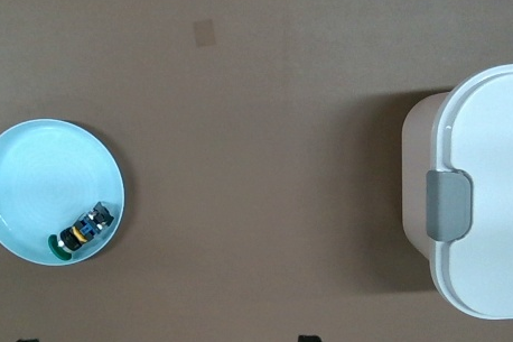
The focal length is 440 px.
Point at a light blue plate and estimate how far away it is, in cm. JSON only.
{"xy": [45, 171], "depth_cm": 54.6}
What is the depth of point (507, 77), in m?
0.364
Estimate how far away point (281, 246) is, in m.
0.556
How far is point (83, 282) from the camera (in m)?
0.573
